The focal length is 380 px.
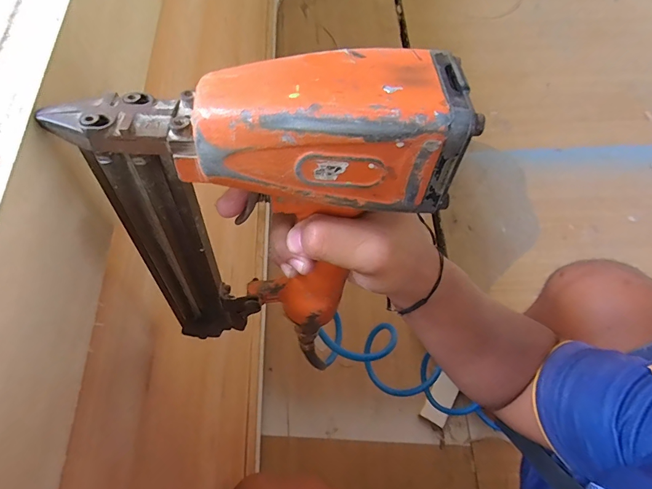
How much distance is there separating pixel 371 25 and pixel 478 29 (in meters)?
0.321

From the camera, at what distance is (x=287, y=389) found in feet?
2.503

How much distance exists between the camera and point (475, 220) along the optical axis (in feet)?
2.961

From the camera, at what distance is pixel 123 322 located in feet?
0.863

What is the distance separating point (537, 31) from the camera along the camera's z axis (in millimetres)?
1145

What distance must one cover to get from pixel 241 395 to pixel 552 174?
0.856 metres

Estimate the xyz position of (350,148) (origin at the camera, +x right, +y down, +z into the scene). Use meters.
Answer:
(0.010, -0.037, 0.148)

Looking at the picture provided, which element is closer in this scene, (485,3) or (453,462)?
(453,462)

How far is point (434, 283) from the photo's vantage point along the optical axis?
241 mm

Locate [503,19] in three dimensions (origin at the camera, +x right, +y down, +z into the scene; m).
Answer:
(0.535, -0.680, 1.149)

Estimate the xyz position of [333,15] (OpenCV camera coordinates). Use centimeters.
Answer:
(2.2, -70.3, 116.6)

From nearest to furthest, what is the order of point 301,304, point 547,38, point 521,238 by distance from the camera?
point 301,304, point 521,238, point 547,38

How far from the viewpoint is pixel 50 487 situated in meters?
0.169

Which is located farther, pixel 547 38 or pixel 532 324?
pixel 547 38

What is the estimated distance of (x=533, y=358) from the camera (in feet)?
1.062

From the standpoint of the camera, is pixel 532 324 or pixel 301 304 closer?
pixel 301 304

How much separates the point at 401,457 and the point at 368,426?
8.1 cm

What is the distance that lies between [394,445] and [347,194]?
705 mm

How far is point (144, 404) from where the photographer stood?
0.300 meters

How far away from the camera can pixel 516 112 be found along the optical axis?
3.586 ft

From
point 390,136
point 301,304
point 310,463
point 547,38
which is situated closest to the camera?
point 390,136

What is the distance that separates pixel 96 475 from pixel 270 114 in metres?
0.240

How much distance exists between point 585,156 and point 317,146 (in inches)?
39.90
